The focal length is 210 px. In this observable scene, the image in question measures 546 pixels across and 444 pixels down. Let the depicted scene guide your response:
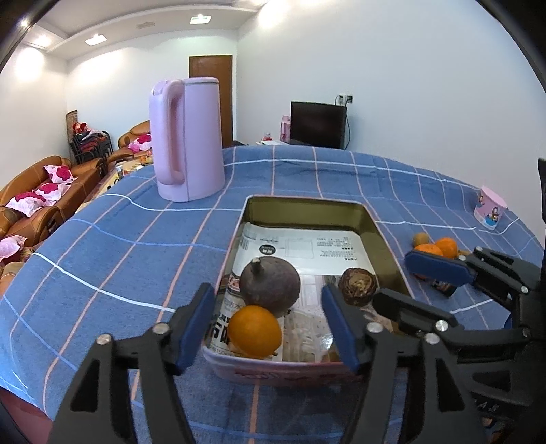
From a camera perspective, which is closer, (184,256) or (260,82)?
(184,256)

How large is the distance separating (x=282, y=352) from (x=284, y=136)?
7.959ft

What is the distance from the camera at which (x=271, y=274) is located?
0.15 meters

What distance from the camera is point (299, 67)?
69.34 inches

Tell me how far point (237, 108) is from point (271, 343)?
444.8 centimetres

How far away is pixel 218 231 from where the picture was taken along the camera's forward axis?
26.6 centimetres

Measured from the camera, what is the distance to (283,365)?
0.303ft

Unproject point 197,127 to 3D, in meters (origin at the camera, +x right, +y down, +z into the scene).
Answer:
(-0.110, -0.168, 0.289)

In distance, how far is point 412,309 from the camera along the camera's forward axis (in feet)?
0.29

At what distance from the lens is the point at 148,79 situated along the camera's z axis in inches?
101.69

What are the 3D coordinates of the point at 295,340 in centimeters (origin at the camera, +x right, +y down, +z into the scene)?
(2.2, 8.3, 14.7)

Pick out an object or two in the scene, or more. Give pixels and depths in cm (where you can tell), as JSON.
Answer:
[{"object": "tall pink kettle", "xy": [186, 139], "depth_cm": 28.7}, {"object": "pink-rimmed metal tin", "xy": [382, 254], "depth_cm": 18.6}, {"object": "dark purple mangosteen", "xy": [270, 287], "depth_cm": 14.6}, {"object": "brown round fruit", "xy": [357, 286], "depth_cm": 16.3}, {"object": "small pink cup", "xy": [490, 211]}]

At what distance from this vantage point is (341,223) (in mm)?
264

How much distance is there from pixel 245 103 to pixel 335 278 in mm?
3906

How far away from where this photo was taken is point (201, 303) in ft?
0.32

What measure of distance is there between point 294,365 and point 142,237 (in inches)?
9.80

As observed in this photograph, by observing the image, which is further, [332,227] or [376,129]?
[376,129]

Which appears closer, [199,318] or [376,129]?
[199,318]
